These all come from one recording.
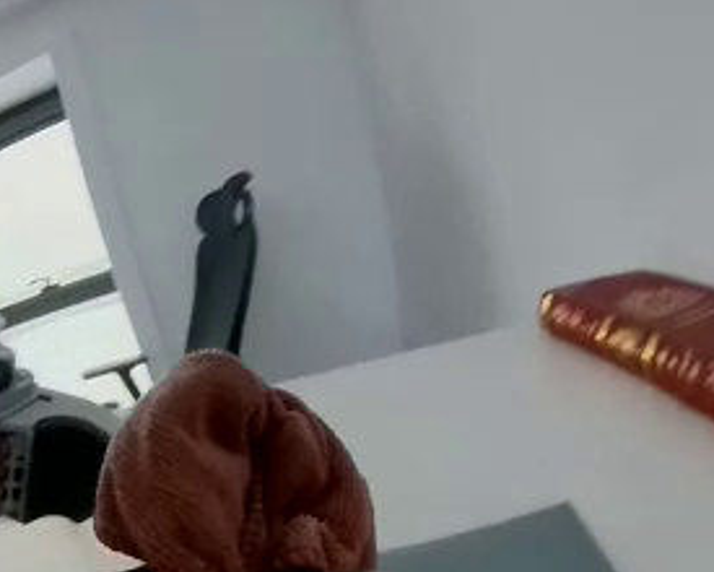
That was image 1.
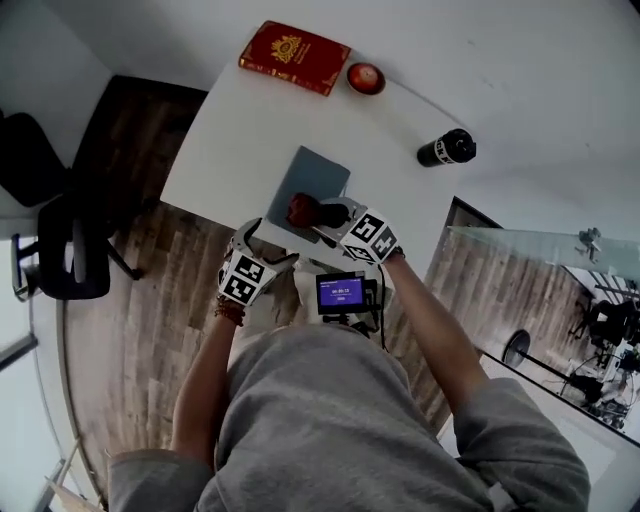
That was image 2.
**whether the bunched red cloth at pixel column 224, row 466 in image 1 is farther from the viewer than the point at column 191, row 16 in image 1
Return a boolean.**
false

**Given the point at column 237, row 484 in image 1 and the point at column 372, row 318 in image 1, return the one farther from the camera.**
the point at column 372, row 318 in image 1

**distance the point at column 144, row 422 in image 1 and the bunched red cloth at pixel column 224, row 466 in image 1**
2.2 cm

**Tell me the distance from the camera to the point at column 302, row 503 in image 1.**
8.7 cm

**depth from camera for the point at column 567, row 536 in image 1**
18.3 cm

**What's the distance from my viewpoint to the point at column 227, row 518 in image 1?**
7.1 cm

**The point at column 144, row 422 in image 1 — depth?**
7.8 cm

